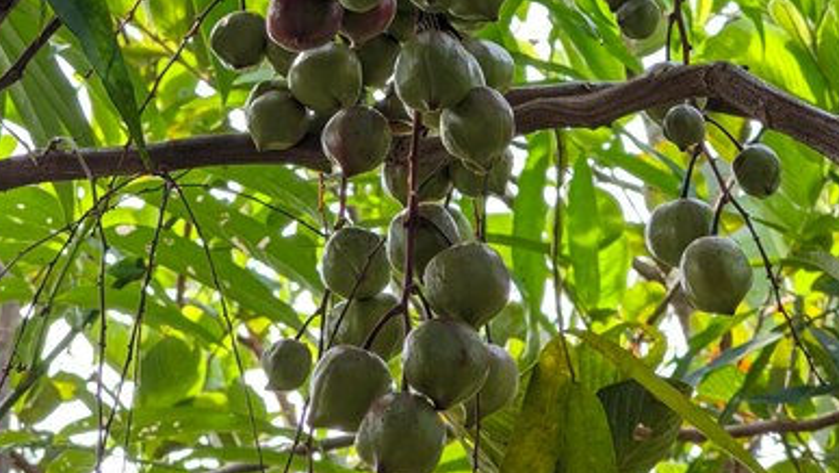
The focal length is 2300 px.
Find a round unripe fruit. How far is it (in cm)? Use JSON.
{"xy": [402, 437], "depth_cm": 72.2}
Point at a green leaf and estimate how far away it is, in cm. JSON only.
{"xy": [530, 452], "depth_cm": 84.3}
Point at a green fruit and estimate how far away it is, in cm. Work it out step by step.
Position in the image: (445, 361)
Edges: (417, 326), (471, 395)
Apparent span = √((471 − 417)² + (395 − 326)²) = 88 px
Real span ≈ 2.8 cm
Distance from the camera = focal length × real span ÷ apparent span = 2300 × 2.8 ÷ 88 = 73.2 cm
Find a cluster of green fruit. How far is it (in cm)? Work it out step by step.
Position in the image: (699, 220)
Edges: (699, 109), (705, 309)
Apparent span = √((705 − 699)² + (309 − 109)²) = 200 px
Real span ≈ 7.5 cm
Distance from the camera = focal length × real span ÷ apparent span = 2300 × 7.5 ÷ 200 = 86.2 cm
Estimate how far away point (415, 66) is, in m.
0.761
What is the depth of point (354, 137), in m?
0.786
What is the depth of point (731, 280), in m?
0.820
